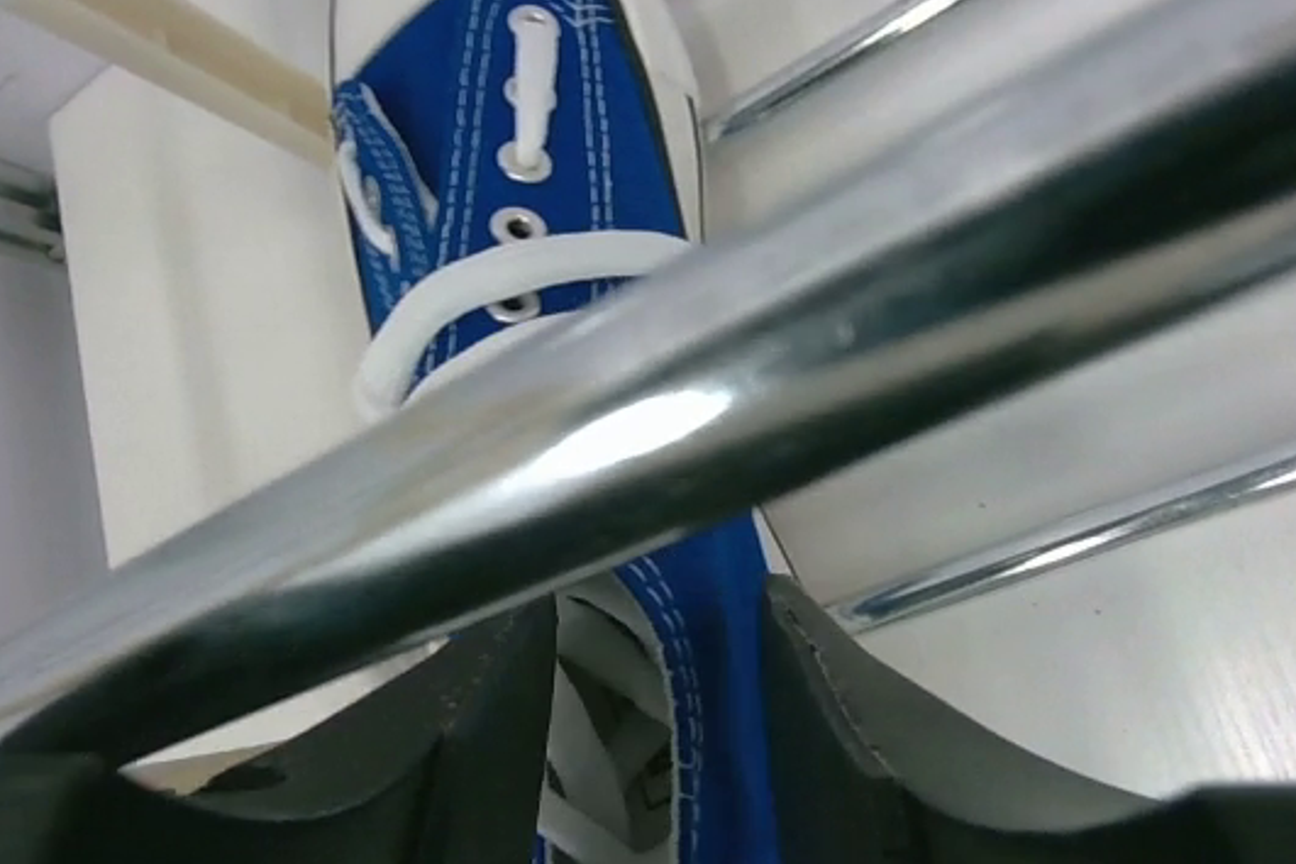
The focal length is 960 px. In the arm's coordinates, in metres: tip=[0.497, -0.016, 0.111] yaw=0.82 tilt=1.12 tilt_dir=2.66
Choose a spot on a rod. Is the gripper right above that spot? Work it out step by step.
Rod: pixel (904, 20)
Going straight down, the gripper lands at: (653, 602)
Gap right in the picture ~ 0.025 m
Gap up in the picture ~ 0.141 m
Picture right, in the arm's axes = (cos(yaw), sin(yaw)) = (cos(0.82), sin(0.82)) = (0.682, 0.731)
Picture up, in the arm's axes = (-sin(yaw), cos(yaw)) = (-0.731, 0.682)
Move = gap right * picture right + gap up * picture up = 0.025 * (0.682, 0.731) + 0.141 * (-0.731, 0.682) = (-0.086, 0.114) m
Target = tip + move = (0.497, -0.016) + (-0.086, 0.114) = (0.411, 0.098) m
Distance to move = sqrt((-0.086)**2 + 0.114**2) = 0.143 m
Lined up (within 0.02 m)? 0.143 >= 0.02, so no
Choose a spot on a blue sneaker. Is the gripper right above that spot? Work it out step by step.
Blue sneaker: pixel (518, 154)
Going straight down, the gripper lands at: (653, 602)
Gap right in the picture ~ -0.023 m
Gap up in the picture ~ 0.079 m
Picture right, in the arm's axes = (cos(yaw), sin(yaw)) = (cos(0.82), sin(0.82)) = (0.682, 0.731)
Picture up, in the arm's axes = (-sin(yaw), cos(yaw)) = (-0.731, 0.682)
Move = gap right * picture right + gap up * picture up = -0.023 * (0.682, 0.731) + 0.079 * (-0.731, 0.682) = (-0.073, 0.037) m
Target = tip + move = (0.497, -0.016) + (-0.073, 0.037) = (0.424, 0.021) m
Distance to move = sqrt((-0.073)**2 + 0.037**2) = 0.082 m
Lined up (within 0.02 m)? 0.082 >= 0.02, so no
